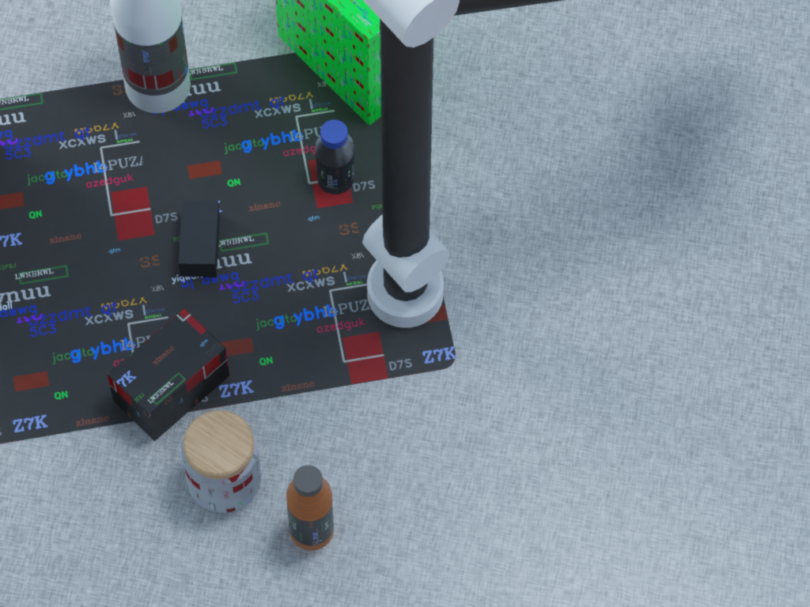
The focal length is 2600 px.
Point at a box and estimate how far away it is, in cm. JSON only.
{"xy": [168, 375], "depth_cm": 278.7}
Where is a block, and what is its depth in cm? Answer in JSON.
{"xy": [198, 239], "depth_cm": 290.5}
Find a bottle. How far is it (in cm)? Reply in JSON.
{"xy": [334, 158], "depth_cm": 289.6}
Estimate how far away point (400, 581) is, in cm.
276.8
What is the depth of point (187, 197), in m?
2.96
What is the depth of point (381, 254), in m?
2.79
